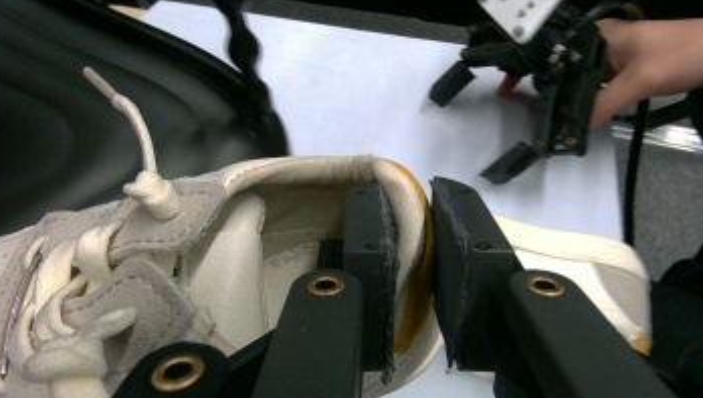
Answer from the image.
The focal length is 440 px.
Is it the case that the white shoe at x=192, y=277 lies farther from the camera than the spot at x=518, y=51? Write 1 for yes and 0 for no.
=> 0
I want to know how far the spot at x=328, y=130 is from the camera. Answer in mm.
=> I'd say 380 mm.
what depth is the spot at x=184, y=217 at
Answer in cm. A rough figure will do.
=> The spot at x=184, y=217 sits about 10 cm away.
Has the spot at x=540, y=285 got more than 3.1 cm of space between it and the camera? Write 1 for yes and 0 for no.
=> 1
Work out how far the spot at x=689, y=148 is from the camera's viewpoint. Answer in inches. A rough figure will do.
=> It's about 48 in away.
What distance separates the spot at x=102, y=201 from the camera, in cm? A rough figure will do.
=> Looks like 21 cm.
